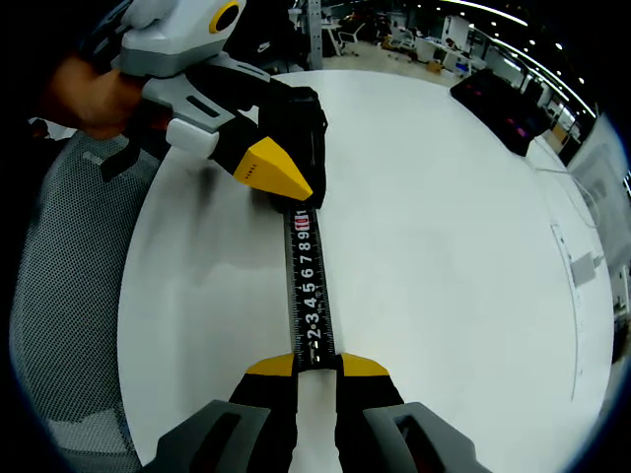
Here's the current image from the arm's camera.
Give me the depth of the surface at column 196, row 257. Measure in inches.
6 in
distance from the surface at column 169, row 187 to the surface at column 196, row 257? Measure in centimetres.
12 cm
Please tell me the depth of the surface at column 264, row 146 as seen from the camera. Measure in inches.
5 in
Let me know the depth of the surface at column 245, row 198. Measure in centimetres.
18 cm
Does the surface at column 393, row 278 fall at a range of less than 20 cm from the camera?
Yes
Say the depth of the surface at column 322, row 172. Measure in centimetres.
15 cm
